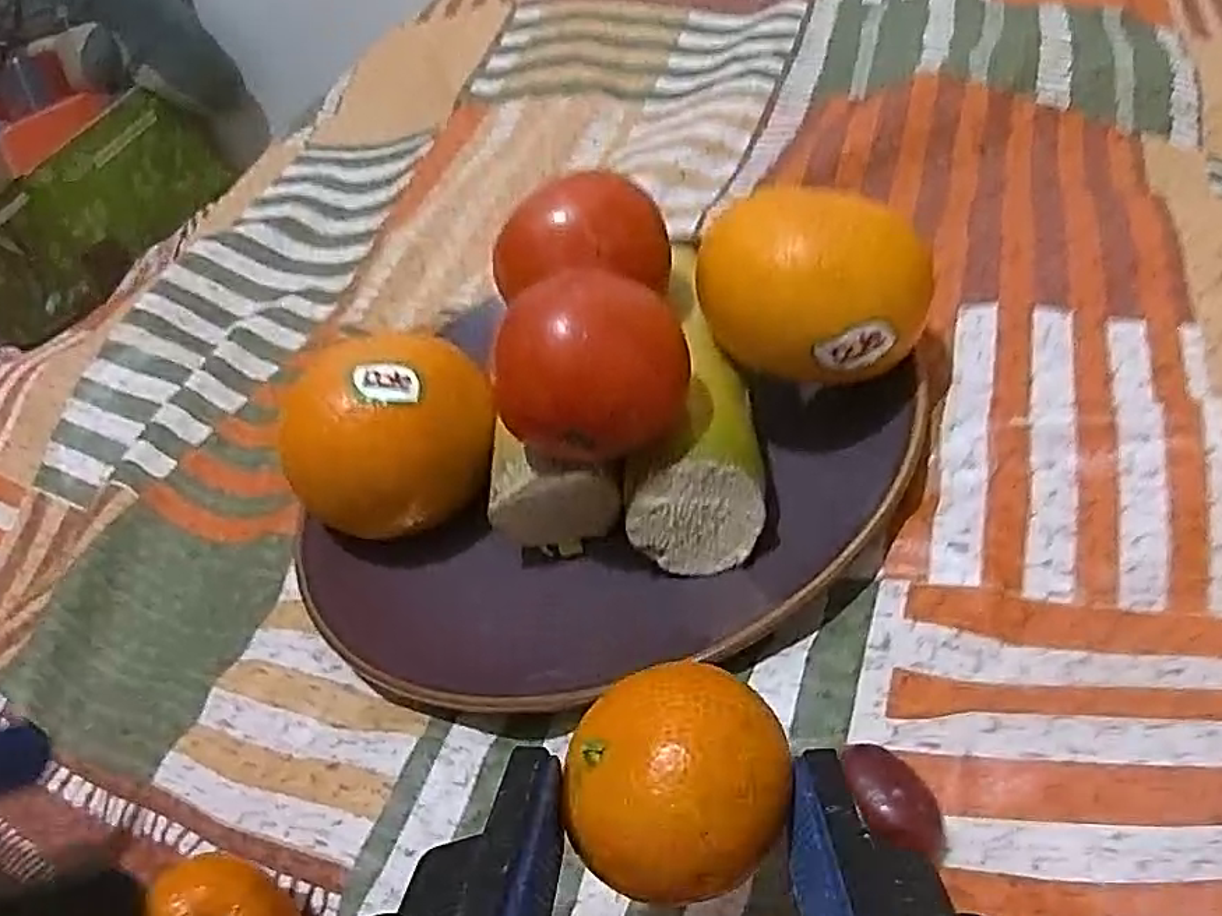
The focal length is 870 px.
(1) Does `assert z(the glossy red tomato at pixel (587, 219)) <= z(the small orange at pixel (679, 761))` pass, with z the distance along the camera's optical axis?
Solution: no
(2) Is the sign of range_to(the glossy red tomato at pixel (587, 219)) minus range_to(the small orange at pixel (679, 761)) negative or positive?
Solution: positive
